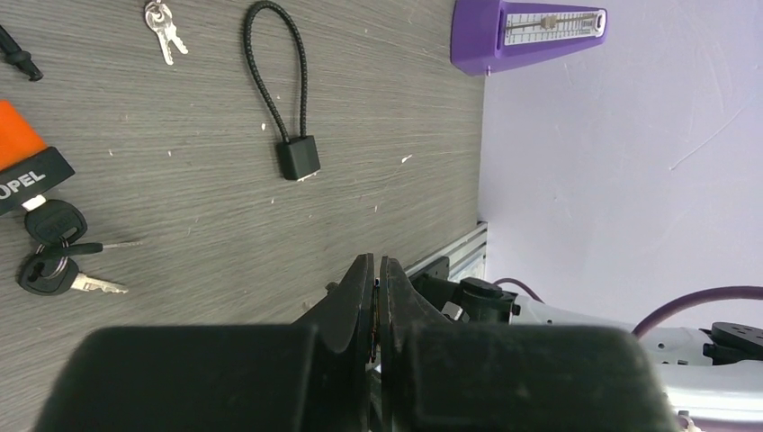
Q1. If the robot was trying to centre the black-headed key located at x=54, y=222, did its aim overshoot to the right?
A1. yes

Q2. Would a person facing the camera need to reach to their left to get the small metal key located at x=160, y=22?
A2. no

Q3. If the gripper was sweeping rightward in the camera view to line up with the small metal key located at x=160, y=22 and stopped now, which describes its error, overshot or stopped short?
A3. overshot

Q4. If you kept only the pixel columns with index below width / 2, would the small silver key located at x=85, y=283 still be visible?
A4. yes

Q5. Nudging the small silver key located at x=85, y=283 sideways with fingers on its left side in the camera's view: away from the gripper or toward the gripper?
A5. toward the gripper

